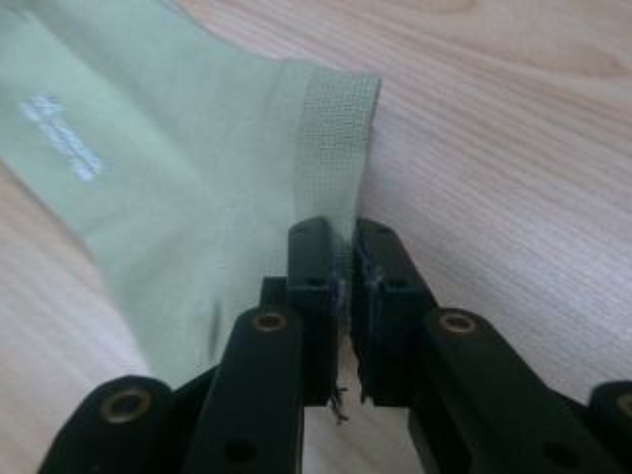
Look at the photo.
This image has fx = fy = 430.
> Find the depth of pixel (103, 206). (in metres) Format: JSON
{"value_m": 0.120}
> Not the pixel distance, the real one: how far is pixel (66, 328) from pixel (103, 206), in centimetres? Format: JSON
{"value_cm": 4.2}
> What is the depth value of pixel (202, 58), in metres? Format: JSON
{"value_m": 0.132}
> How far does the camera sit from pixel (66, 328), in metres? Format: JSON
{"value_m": 0.129}
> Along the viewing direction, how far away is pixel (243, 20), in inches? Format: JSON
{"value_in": 5.9}
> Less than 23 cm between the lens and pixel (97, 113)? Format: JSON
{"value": true}
